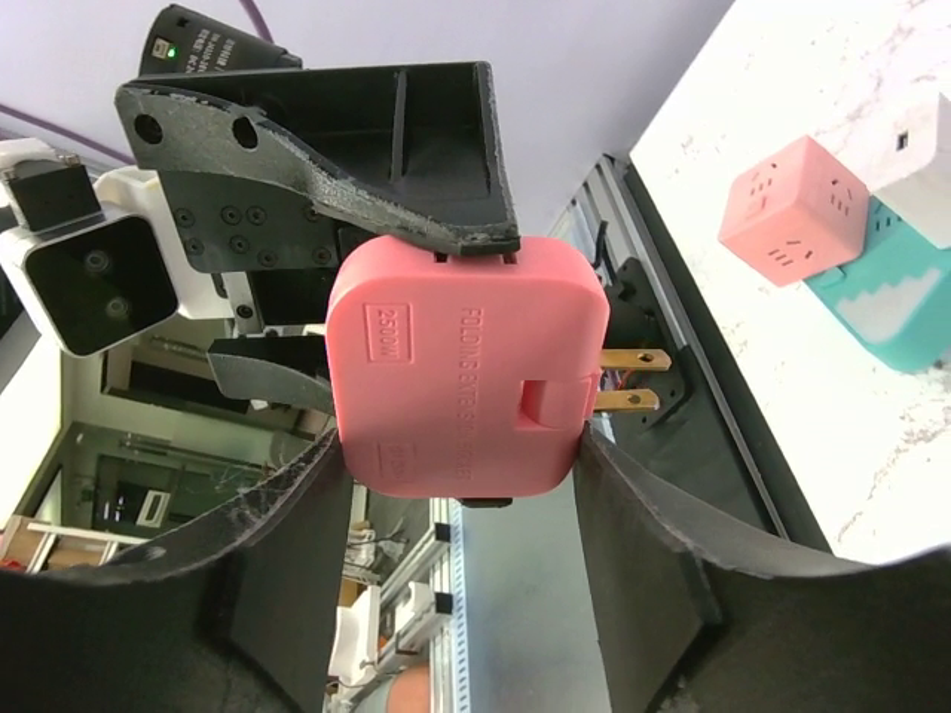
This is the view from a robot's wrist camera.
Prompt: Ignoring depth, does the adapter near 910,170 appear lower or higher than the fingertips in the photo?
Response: higher

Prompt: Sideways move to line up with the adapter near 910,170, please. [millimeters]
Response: right: 208

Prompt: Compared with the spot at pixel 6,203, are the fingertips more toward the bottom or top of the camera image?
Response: bottom

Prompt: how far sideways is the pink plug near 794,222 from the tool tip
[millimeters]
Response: right: 192

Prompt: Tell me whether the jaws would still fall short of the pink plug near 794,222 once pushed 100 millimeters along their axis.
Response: yes

